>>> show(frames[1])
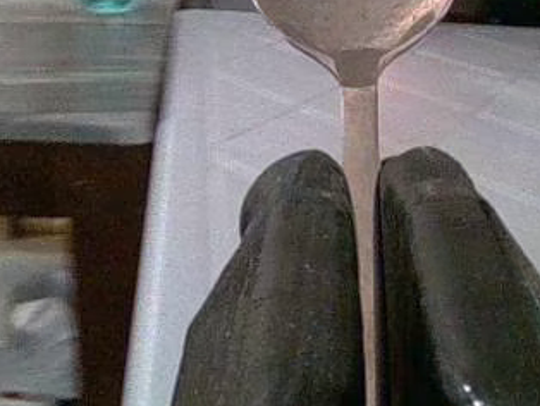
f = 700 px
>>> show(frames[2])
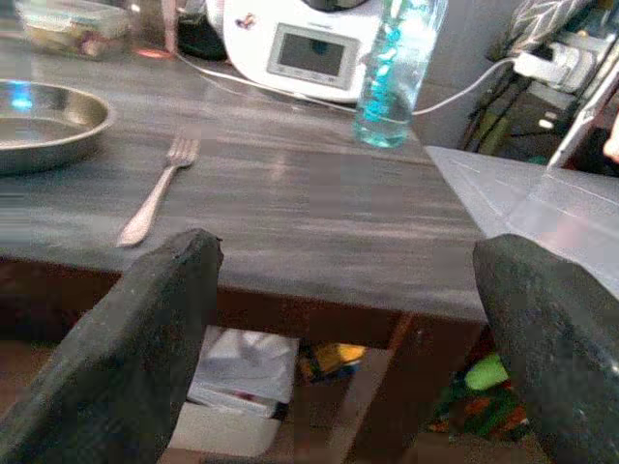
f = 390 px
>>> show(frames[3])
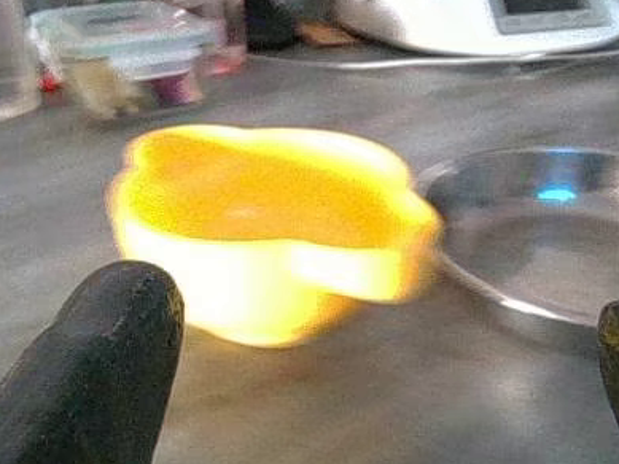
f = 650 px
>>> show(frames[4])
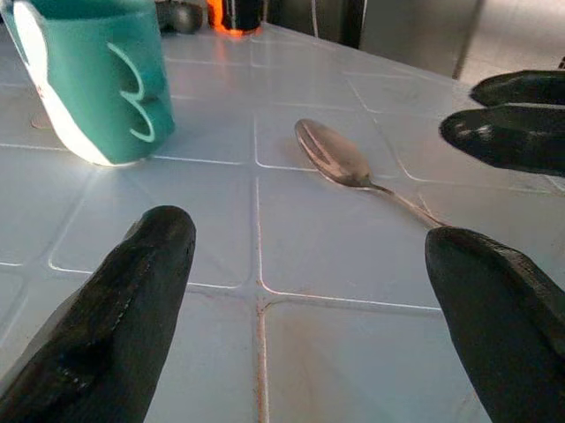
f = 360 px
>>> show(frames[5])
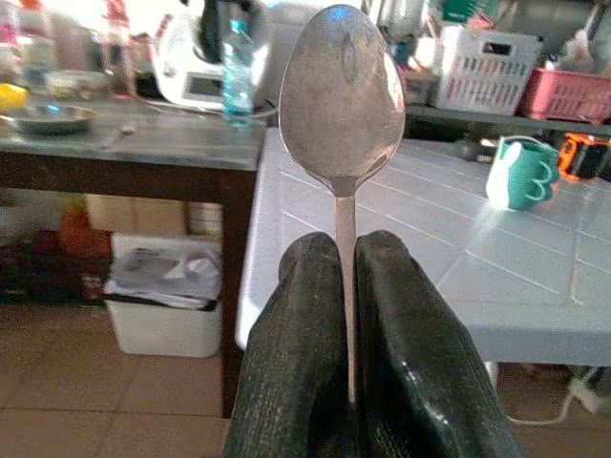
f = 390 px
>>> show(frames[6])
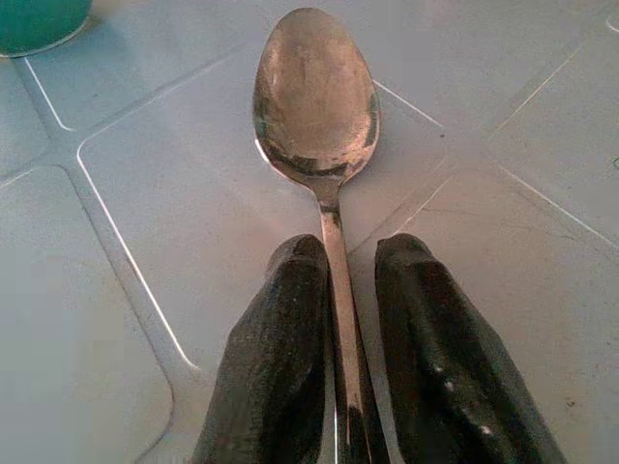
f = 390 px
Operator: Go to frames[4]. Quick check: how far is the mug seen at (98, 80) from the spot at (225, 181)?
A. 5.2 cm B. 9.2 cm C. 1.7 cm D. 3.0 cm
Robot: B. 9.2 cm
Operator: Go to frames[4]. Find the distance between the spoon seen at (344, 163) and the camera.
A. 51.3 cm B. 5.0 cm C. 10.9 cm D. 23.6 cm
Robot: D. 23.6 cm
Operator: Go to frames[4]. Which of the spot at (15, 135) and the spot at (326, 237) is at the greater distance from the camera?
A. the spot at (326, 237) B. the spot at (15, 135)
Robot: B. the spot at (15, 135)
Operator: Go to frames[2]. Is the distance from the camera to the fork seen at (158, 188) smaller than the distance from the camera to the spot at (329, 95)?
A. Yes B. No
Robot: A. Yes
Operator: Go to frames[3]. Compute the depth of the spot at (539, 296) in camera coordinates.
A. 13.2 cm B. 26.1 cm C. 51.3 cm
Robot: B. 26.1 cm
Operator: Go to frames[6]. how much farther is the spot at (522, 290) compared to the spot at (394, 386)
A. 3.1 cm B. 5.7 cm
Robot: A. 3.1 cm
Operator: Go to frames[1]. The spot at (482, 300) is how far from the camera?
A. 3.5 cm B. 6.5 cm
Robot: B. 6.5 cm
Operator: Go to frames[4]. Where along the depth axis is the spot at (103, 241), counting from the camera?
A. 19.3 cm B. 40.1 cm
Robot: A. 19.3 cm
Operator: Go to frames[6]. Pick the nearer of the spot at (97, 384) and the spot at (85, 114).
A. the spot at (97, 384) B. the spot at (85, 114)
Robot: A. the spot at (97, 384)
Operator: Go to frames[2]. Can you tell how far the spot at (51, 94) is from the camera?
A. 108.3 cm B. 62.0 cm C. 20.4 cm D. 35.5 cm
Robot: D. 35.5 cm
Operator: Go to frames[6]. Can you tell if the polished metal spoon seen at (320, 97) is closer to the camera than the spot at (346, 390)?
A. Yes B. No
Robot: B. No
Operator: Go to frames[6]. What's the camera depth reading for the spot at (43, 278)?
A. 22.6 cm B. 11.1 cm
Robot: B. 11.1 cm
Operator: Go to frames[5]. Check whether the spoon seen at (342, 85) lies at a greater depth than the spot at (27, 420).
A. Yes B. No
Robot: B. No
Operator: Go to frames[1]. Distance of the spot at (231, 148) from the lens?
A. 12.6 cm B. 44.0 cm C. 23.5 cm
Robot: B. 44.0 cm
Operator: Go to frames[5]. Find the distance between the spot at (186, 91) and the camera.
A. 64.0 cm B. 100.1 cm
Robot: B. 100.1 cm
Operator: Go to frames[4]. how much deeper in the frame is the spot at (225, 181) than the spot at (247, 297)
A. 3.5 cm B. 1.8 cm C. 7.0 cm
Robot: C. 7.0 cm
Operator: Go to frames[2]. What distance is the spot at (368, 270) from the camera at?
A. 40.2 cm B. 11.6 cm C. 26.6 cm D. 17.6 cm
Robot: C. 26.6 cm
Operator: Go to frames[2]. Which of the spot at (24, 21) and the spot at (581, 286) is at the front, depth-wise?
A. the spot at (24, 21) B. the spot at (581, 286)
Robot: B. the spot at (581, 286)
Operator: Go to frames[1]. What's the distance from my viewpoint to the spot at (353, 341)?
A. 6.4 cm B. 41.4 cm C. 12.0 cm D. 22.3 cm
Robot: A. 6.4 cm
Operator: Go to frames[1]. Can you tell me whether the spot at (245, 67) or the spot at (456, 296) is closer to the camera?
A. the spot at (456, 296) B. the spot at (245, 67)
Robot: A. the spot at (456, 296)
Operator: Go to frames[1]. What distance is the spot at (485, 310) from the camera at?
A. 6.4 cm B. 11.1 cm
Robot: A. 6.4 cm
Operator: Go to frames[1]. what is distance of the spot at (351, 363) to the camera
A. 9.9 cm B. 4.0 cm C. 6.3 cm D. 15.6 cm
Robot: C. 6.3 cm
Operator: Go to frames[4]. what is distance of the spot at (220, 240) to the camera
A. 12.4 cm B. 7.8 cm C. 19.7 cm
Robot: C. 19.7 cm
